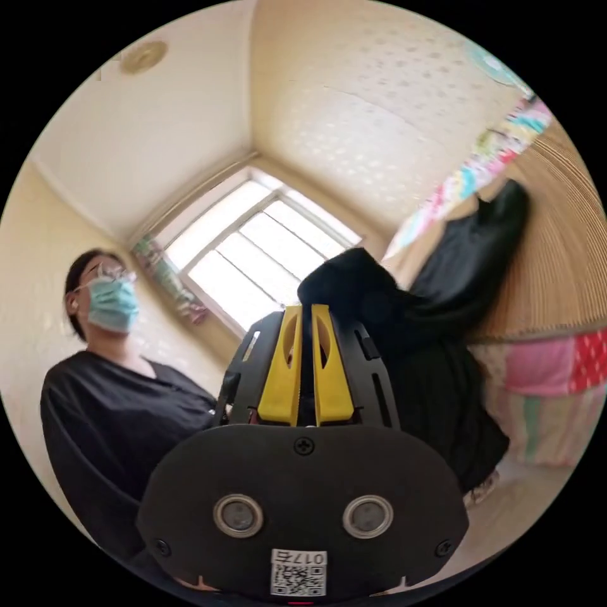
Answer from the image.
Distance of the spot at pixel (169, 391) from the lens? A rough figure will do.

approximately 0.30 meters

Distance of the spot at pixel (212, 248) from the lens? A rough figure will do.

approximately 2.00 meters

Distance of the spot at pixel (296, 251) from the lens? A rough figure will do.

approximately 2.11 meters

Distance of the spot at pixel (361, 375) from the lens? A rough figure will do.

approximately 0.07 meters

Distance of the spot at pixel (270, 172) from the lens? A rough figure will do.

approximately 2.07 meters

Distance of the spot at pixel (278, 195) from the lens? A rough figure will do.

approximately 2.25 meters

